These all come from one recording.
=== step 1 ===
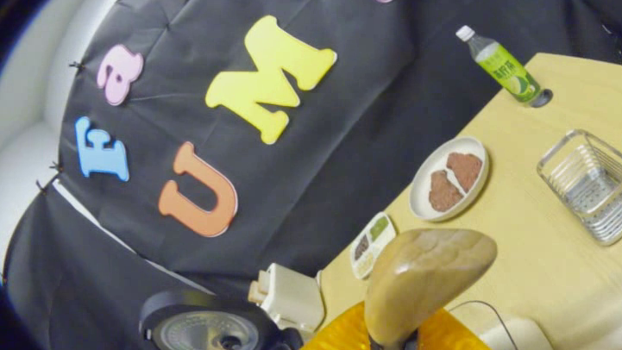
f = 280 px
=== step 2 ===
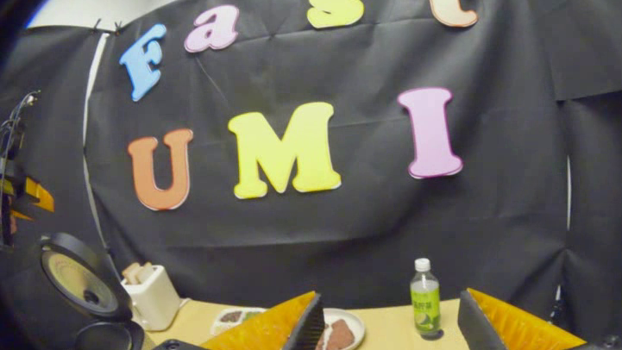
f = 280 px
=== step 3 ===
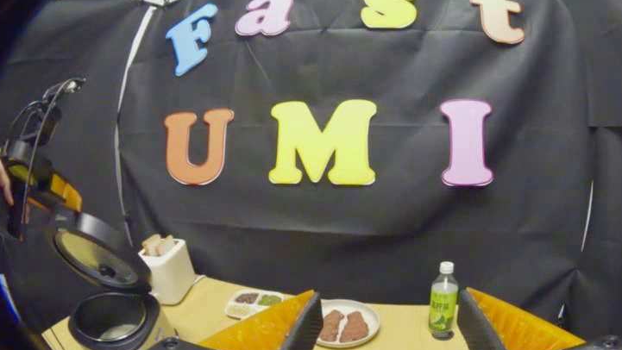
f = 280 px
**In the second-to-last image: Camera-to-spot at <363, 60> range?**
32.3 inches

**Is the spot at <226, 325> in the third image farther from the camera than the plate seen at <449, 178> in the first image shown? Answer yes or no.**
Yes

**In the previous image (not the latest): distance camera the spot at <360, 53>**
32.3 inches

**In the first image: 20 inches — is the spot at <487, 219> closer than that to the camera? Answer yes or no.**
Yes

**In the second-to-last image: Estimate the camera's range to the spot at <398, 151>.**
31.2 inches

